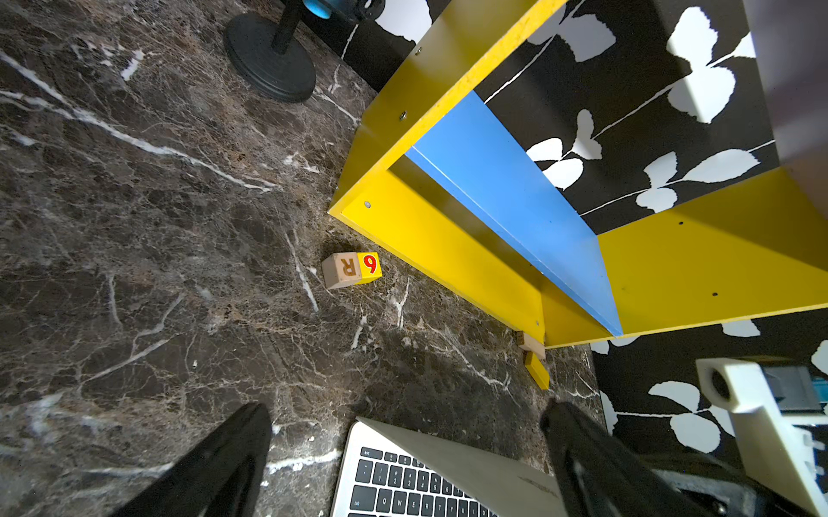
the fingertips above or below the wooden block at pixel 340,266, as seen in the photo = below
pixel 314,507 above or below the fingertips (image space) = below
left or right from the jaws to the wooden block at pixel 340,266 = left
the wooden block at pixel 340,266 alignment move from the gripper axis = left: 6.8 cm / down: 6.2 cm
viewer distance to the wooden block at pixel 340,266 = 30.2 cm
